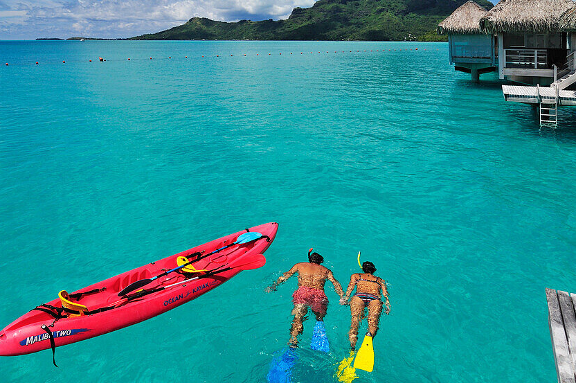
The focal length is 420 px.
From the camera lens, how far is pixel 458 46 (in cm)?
3815

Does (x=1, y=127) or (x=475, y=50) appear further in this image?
(x=475, y=50)

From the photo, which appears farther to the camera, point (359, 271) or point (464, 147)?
point (464, 147)

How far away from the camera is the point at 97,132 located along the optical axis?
23.2 m

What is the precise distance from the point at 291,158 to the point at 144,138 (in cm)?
869

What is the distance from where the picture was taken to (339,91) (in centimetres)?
3783

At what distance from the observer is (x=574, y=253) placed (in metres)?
10.7

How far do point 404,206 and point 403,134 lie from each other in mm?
9461

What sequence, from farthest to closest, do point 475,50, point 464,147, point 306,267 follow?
point 475,50 → point 464,147 → point 306,267

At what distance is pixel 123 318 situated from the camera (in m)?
8.02

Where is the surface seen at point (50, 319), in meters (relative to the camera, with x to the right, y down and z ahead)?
(-4.45, 2.40, 7.50)

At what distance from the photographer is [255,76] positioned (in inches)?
2014

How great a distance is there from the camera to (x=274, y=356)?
299 inches

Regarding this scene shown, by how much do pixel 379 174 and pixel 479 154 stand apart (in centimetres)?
514

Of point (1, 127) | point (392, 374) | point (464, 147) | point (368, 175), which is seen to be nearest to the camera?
point (392, 374)

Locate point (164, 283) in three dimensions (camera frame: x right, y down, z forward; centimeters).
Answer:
(-263, 195, 867)

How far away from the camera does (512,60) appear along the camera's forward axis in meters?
28.3

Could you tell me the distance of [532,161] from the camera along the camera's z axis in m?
17.3

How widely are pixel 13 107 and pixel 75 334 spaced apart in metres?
30.5

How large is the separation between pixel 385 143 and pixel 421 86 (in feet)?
72.2

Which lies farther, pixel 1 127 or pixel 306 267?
pixel 1 127

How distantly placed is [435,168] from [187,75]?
4447 cm

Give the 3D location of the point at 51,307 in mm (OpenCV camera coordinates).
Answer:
(-4481, 2191, 7594)
